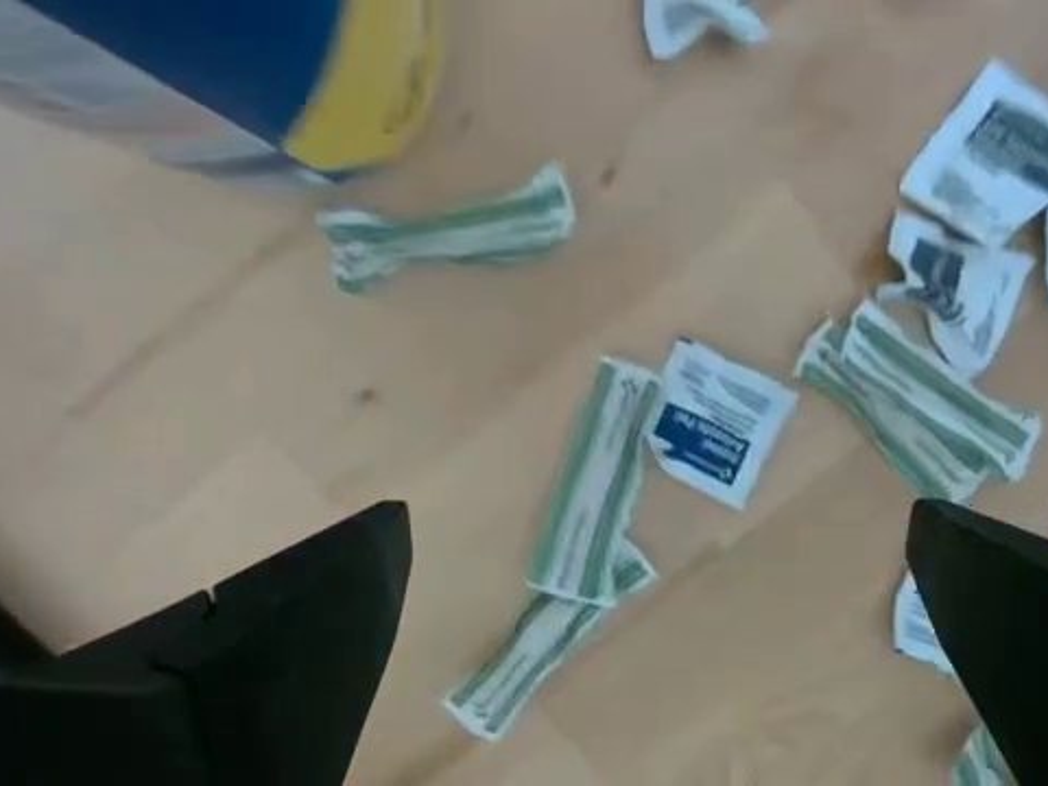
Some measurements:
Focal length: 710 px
<question>Width of the blue-print sachet greater than 6 centimetres?</question>
<answer>No</answer>
<question>Estimate the distance between the camera and the blue-print sachet. No need to be exact.</question>
<answer>Approximately 25 centimetres</answer>
